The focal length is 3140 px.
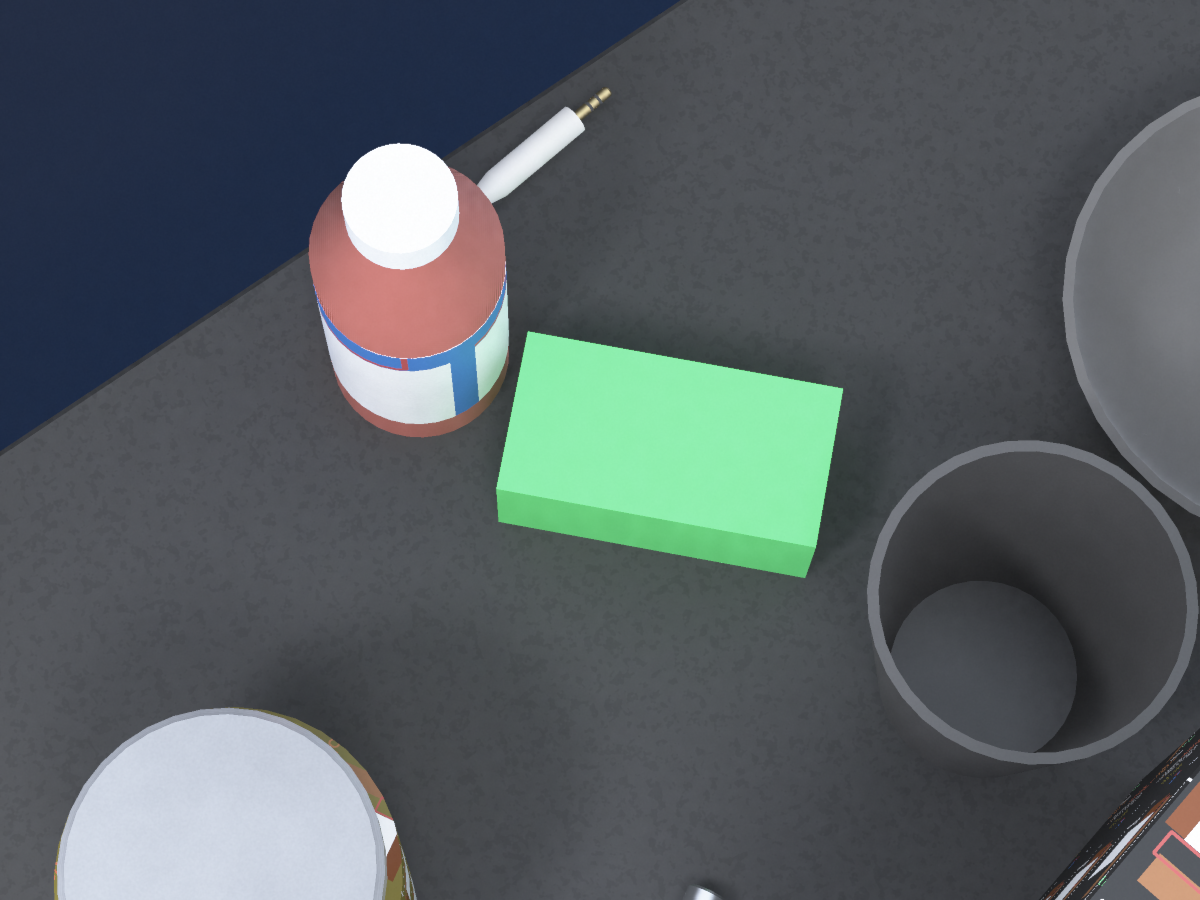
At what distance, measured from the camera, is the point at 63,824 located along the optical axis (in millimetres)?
903

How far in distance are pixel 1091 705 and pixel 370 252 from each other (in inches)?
9.66

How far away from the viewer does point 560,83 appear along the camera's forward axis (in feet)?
3.169

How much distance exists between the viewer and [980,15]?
0.973m

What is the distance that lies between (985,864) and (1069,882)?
0.319 feet

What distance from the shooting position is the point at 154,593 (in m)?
0.921

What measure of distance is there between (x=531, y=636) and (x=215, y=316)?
5.38 inches

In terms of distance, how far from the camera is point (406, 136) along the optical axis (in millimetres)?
1421

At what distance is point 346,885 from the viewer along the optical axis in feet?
2.544

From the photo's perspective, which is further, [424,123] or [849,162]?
[424,123]

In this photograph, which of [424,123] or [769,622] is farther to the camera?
[424,123]

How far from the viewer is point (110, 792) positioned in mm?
781

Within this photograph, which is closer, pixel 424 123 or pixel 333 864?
pixel 333 864

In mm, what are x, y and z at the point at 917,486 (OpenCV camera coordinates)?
(84, 10, 829)

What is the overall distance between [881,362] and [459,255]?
0.551ft

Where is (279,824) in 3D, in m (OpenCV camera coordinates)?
(-0.079, 0.093, 0.779)

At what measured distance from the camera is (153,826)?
779 millimetres
